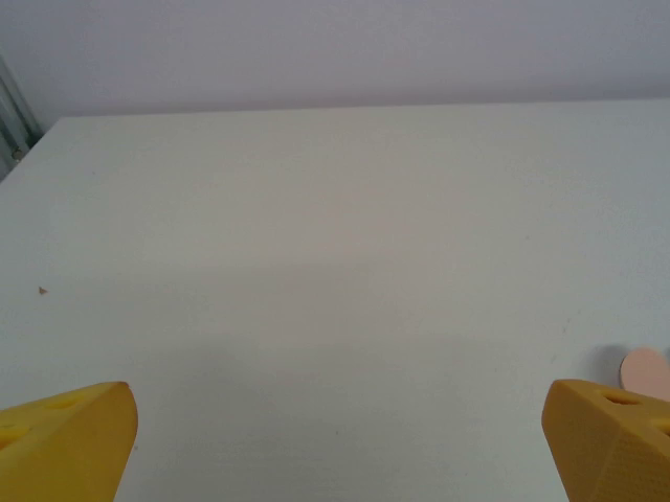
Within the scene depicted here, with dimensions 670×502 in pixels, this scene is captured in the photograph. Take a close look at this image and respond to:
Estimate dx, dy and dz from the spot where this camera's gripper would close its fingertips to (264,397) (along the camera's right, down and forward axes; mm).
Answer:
(-36, 39, 111)

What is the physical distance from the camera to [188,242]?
11.01 inches

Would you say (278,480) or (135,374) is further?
(135,374)

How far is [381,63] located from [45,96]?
346 millimetres

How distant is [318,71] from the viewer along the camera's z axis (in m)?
0.41

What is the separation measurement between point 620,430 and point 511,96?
448 millimetres

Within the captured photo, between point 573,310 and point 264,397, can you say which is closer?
point 264,397

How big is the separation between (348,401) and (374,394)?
14mm

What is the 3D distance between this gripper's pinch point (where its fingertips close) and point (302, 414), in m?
0.12

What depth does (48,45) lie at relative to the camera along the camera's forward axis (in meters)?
0.39

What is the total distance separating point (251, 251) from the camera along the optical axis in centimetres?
27.4

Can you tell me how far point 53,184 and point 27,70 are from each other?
155 mm

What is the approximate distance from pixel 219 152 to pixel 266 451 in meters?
0.26

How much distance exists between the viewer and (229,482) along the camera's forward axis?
0.578 feet

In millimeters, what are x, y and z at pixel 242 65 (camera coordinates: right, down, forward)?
(-89, -185, 407)

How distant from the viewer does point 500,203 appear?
0.32 metres

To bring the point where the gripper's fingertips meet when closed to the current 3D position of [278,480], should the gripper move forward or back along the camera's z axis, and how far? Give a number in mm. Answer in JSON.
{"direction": "forward", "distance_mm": 84}

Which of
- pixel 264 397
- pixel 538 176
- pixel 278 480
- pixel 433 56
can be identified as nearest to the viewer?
pixel 278 480

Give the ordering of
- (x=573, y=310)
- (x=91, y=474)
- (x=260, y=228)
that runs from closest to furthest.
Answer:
(x=91, y=474) < (x=573, y=310) < (x=260, y=228)

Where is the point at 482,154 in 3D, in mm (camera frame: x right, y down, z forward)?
(135, -87, 368)

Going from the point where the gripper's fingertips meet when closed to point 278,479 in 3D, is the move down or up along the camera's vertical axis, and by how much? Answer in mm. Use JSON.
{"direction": "down", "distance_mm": 65}

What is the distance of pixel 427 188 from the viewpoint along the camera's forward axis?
331 mm

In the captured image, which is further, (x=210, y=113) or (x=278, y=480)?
(x=210, y=113)

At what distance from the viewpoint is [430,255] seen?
0.911ft

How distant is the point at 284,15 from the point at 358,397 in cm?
34.2

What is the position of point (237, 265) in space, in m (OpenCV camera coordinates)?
(-0.061, 0.009, 0.265)

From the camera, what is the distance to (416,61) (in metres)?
0.41
